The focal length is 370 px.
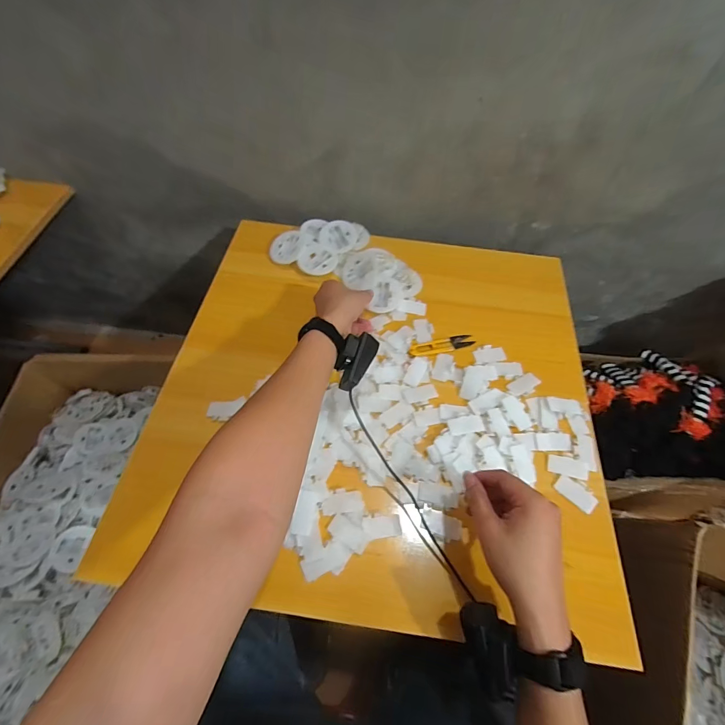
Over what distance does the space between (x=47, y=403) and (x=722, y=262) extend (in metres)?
1.389

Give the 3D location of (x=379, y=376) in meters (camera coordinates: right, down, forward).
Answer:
(0.024, 0.019, 0.528)

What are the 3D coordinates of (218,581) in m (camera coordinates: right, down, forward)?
(-0.085, 0.129, 0.217)

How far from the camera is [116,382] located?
0.880 metres

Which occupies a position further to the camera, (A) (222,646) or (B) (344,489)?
(B) (344,489)

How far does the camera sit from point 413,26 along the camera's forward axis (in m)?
0.496

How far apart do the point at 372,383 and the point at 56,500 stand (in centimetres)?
60.3

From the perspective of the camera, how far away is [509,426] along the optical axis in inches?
19.41

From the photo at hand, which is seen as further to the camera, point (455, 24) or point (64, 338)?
point (64, 338)

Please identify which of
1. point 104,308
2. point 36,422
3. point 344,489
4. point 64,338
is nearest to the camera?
point 344,489

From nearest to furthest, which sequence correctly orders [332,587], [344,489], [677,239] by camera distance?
[332,587]
[344,489]
[677,239]

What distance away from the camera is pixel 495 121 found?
1.829 ft

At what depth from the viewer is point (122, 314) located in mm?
1088

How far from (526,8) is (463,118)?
134 millimetres

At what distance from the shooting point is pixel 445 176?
635mm

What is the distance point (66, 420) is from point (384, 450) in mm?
750

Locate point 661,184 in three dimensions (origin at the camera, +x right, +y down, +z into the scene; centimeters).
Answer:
(48.2, -28.7, 59.5)

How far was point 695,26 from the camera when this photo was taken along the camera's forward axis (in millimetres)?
438

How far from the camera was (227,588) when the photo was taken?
0.221m

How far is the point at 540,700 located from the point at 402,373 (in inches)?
14.12

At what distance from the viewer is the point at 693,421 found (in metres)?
0.670

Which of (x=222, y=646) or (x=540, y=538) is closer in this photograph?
(x=222, y=646)

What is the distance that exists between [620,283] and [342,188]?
62.0cm
